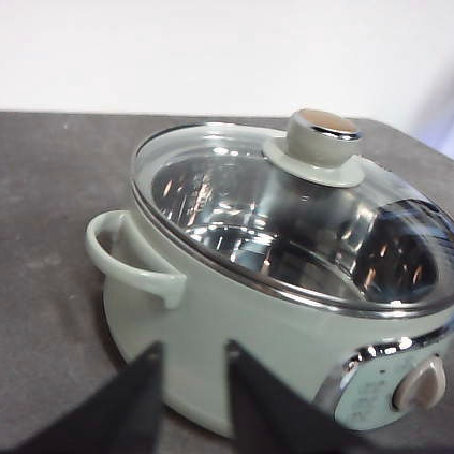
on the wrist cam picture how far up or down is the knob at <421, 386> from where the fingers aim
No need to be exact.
0.10 m down

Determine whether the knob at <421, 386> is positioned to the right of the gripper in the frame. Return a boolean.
true

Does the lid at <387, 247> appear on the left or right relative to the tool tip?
right

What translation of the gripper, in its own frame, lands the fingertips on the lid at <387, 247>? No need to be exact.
0.16 m right, 0.06 m down, 0.26 m forward

